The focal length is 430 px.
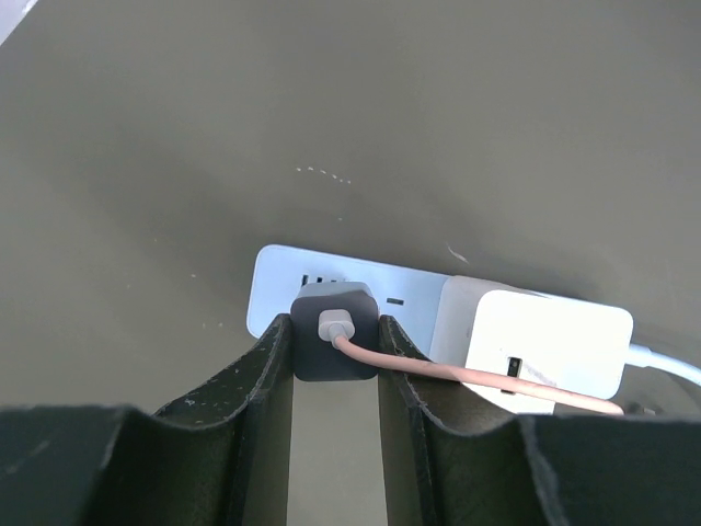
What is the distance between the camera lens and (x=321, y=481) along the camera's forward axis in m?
0.227

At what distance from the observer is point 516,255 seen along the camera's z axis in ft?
0.718

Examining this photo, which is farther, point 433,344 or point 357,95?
point 357,95

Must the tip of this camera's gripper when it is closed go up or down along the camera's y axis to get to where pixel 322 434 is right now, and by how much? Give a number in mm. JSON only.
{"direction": "down", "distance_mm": 68}

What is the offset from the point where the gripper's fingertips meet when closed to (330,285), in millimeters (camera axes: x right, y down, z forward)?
(-4, -13, 10)

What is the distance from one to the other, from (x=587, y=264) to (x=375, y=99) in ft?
0.451

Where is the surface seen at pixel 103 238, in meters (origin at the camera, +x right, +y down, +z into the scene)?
(-0.128, -0.015, 0.220)

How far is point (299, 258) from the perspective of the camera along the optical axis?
194mm

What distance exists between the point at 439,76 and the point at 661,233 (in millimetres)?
139

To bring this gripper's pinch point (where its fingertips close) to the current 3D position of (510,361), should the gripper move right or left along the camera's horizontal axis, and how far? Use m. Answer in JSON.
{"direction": "right", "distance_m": 0.056}

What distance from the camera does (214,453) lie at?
0.146 ft

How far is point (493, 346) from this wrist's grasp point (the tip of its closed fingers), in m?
0.051

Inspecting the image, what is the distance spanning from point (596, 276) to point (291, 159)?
16.7cm

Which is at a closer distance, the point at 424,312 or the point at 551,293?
the point at 424,312

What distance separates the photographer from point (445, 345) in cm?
17.7

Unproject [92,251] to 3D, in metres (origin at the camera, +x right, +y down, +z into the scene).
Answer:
(-0.134, -0.008, 0.221)

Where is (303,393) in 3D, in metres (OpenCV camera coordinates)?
(-0.024, 0.067, 0.224)

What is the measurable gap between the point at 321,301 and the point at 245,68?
14.2cm

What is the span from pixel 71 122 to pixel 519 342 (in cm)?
23.4

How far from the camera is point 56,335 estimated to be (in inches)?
8.81

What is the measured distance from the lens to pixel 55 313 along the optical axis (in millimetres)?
223

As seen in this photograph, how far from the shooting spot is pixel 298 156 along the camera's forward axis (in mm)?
217

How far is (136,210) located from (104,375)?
0.290ft

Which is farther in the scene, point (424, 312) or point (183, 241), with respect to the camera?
point (183, 241)

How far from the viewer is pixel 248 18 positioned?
8.38 inches
